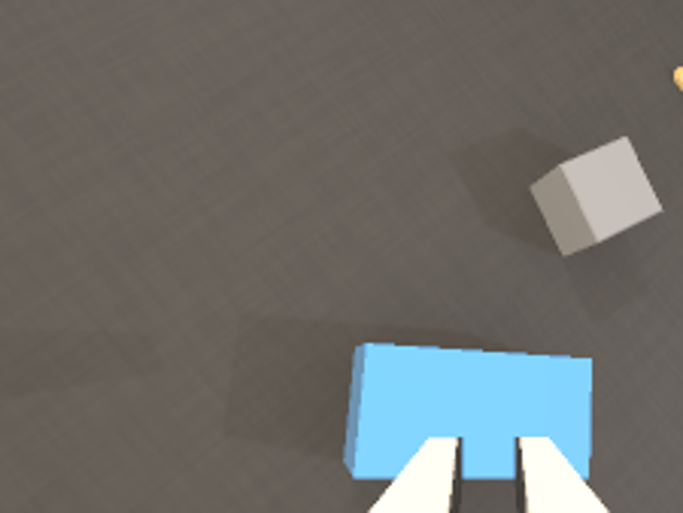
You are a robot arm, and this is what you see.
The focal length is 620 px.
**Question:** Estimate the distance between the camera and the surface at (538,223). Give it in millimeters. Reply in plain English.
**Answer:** From the viewpoint of this photo, the surface at (538,223) is 217 mm away.

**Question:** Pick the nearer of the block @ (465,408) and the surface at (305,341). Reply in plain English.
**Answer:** Of the block @ (465,408) and the surface at (305,341), nearest the camera position is the block @ (465,408).

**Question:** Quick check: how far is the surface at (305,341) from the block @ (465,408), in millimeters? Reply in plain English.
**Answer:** The vector from the surface at (305,341) to the block @ (465,408) has a length of 58 mm.

